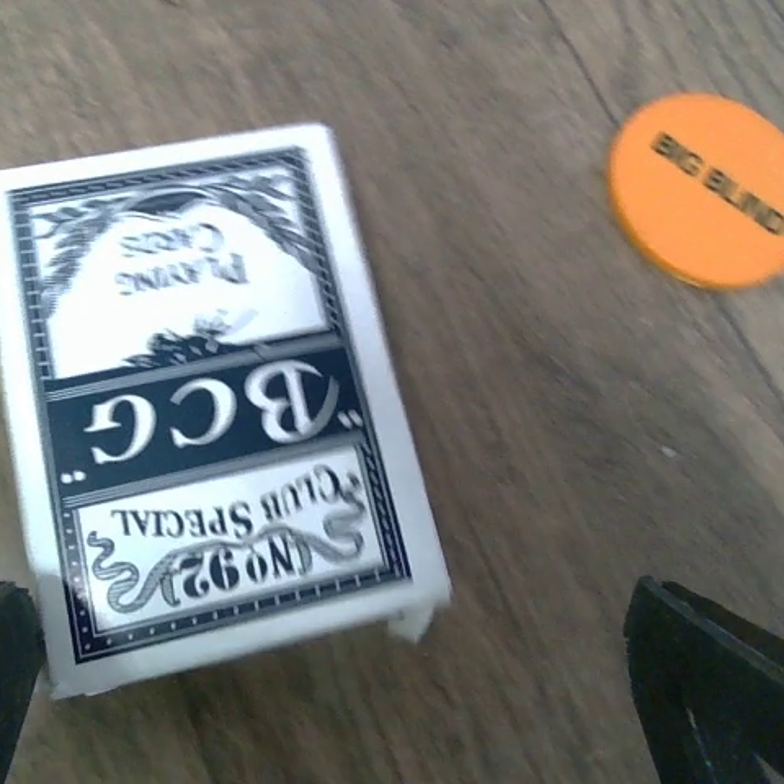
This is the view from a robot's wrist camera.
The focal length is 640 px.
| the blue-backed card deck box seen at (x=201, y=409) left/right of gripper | Left. |
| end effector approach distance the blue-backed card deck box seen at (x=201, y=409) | 1 inch. |
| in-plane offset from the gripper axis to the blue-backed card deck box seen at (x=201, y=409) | Move the gripper 0.9 inches to the left and 0.9 inches up. |
